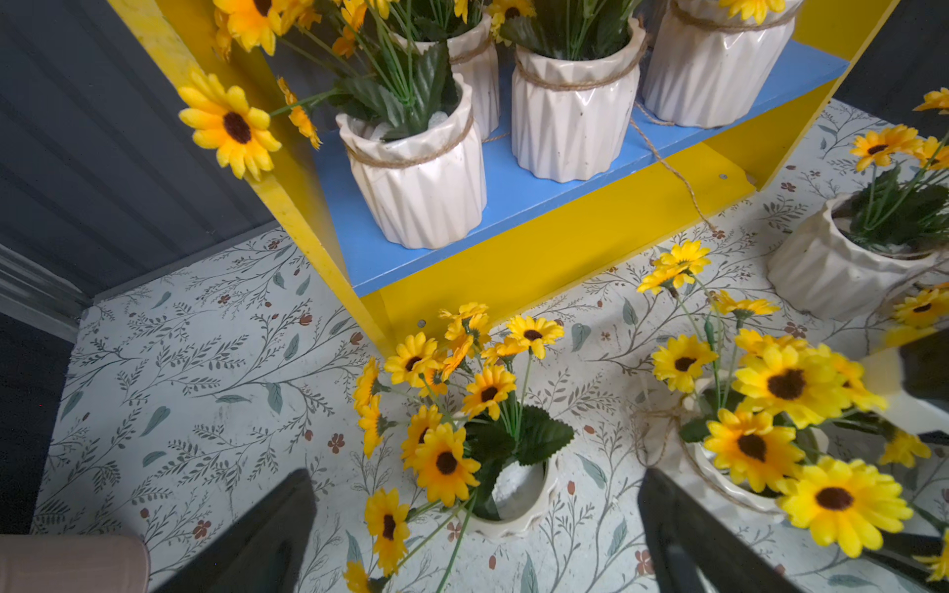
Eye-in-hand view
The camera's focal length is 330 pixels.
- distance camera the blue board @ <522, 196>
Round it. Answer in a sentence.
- Along the camera's viewing axis, the blue board @ <522, 196> is 26 cm out.
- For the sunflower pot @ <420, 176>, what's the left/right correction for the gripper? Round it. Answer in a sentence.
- With respect to the gripper tips, the lateral displacement of the sunflower pot @ <420, 176> is 3 cm to the left.
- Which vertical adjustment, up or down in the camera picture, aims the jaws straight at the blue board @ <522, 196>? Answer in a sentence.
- Per the wrist feed, pointing the jaws at the blue board @ <522, 196> needs a move up.
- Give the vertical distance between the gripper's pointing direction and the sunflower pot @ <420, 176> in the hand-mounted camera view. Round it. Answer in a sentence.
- In the tool frame, the up-or-down offset from the tool line to the sunflower pot @ <420, 176> is 6 cm up.
